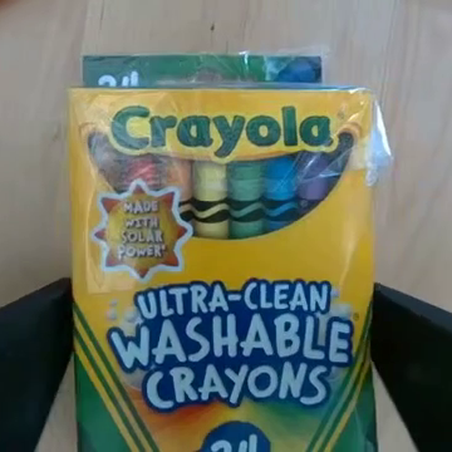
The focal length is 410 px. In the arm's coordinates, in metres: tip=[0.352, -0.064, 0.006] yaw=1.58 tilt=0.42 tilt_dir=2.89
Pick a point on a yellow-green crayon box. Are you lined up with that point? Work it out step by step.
Yellow-green crayon box: pixel (222, 251)
Where the gripper would land: (220, 300)
Gap right in the image ≈ -0.005 m
Gap up in the image ≈ 0.013 m
Image right, in the arm's axes = (cos(yaw), sin(yaw)) = (cos(1.58), sin(1.58)) = (-0.009, 1.000)
Image up, in the arm's axes = (-sin(yaw), cos(yaw)) = (-1.000, -0.009)
Move = gap right × image right + gap up × image up = -0.005 × (-0.009, 1.000) + 0.013 × (-1.000, -0.009) = (-0.013, -0.005) m
Goal = tip + move = (0.352, -0.064) + (-0.013, -0.005) = (0.339, -0.069) m
Length of the move = √((-0.013)² + (-0.005)²) = 0.014 m
Lined up (within 0.02 m)? 0.014 < 0.02, so yes
